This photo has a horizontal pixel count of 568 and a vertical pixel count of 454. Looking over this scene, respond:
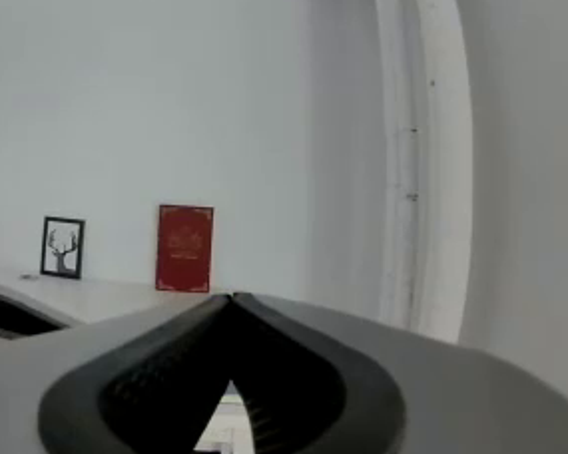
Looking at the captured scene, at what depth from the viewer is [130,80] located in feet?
2.726

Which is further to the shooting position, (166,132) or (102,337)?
(166,132)

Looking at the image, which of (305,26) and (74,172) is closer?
(74,172)

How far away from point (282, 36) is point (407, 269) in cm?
84.2

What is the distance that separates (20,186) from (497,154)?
1388 mm

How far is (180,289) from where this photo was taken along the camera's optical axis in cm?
90.9

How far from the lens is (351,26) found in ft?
3.192

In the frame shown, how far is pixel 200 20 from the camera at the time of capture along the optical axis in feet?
2.802

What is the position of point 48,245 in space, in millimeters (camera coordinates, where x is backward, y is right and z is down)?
(-835, -761, 101)

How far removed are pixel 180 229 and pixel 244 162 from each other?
0.294 metres

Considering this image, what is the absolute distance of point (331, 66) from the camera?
97.3 centimetres

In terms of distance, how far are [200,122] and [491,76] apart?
83.0 cm

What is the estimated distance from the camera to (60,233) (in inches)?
33.16

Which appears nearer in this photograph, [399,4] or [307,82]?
[399,4]

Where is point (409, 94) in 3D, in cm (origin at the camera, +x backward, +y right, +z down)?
(-64.4, 30.2, -29.4)

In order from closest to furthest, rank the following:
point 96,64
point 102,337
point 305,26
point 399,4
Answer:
point 102,337
point 399,4
point 96,64
point 305,26

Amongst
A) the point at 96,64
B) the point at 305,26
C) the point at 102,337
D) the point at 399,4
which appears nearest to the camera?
the point at 102,337

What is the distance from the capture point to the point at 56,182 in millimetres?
820

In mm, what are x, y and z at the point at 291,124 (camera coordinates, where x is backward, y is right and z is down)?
(-965, 32, -337)

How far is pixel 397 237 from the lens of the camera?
2.331 feet

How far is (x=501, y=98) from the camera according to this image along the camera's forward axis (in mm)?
589

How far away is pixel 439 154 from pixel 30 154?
3.867 feet

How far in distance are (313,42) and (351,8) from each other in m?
0.237
